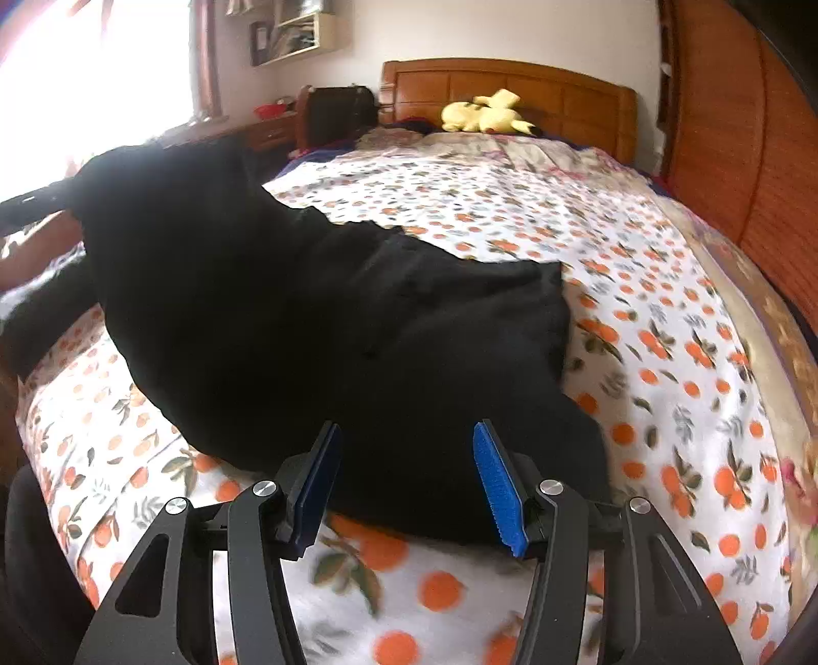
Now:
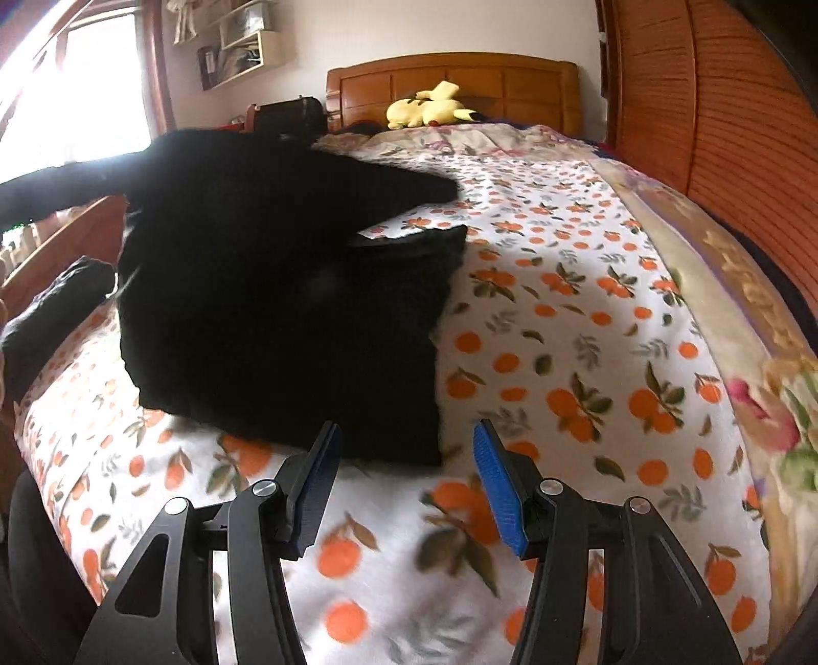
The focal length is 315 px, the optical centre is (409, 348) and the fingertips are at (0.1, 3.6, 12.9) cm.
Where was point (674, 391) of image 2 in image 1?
[745, 469]
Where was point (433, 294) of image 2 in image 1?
[552, 346]
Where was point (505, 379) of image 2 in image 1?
[623, 451]
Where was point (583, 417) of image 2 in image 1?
[683, 492]
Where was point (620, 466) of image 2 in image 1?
[707, 539]
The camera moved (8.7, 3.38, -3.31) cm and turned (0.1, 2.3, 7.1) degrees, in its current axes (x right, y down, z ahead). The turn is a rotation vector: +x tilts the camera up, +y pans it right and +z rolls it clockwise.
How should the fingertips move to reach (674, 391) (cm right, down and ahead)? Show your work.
Match in image 1: (745, 469)
Lens distortion: too large to triangulate
Depth ≈ 17.1 cm
Right of the camera ≈ 19.7 cm
Down from the camera ≈ 3.2 cm
Offset = (right, down, depth) - fingertips = (19.7, 3.2, 17.1) - (0.1, 3.6, 12.9) = (19.6, -0.4, 4.2) cm
Between the fingers? no
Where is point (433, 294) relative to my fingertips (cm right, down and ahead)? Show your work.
Match in image 1: (552, 346)
Lens distortion: too large to triangulate
Depth ≈ 28.2 cm
Right of the camera = (x - centre x) · depth / focal length = (433 - 409) · 28.2 / 315 = 2.1 cm
Down from the camera = (y - centre y) · depth / focal length = (294 - 348) · 28.2 / 315 = -4.8 cm
Offset = (right, down, depth) - fingertips = (2.1, -4.8, 28.2) - (0.1, 3.6, 12.9) = (2.0, -8.4, 15.3) cm
Between the fingers? no
